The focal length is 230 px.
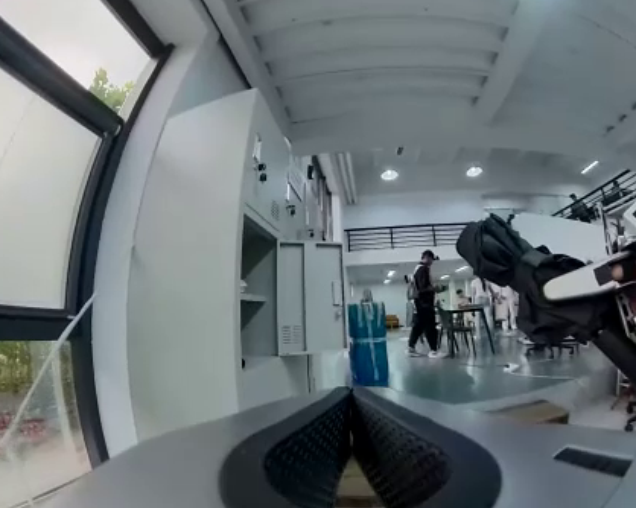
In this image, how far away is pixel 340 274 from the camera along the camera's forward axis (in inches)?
33.99

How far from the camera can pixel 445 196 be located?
3656mm

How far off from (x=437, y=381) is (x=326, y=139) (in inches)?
100.37

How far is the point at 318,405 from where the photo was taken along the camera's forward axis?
0.273ft

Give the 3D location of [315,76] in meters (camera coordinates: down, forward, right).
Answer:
(-1.442, 1.648, -0.051)

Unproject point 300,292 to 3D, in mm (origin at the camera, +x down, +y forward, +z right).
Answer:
(139, 820, -64)

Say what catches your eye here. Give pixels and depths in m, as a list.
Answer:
- umbrella (519,257): 0.210 m

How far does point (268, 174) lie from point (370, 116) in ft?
5.631

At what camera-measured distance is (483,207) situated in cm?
346.1

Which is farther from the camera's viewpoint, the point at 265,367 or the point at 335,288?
the point at 335,288

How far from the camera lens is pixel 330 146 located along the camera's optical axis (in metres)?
2.125

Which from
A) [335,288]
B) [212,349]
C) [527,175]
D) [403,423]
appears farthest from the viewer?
[527,175]

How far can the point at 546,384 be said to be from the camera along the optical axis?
1.171m

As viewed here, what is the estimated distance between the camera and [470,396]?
1.371 meters

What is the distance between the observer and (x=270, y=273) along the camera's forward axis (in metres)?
0.846

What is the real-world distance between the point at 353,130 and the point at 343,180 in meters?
2.143

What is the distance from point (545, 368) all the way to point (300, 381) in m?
2.469

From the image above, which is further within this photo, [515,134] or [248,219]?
[515,134]
